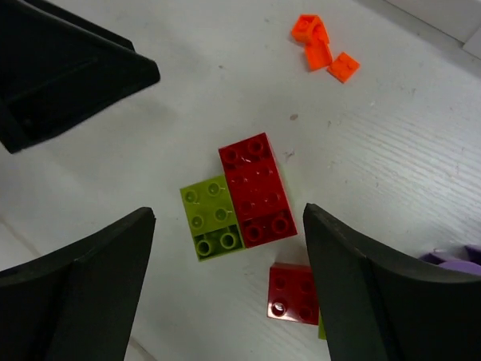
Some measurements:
Turn the photo upside down with a half-turn. Is the lime brick located at [212, 218] then to the right or left of the small red square located at [295, 295]?
Answer:
Right
If you trim the photo inward from its left edge, which gets cut off first, the small red square located at [295, 295] or the lime brick located at [212, 218]?
Answer:
The lime brick
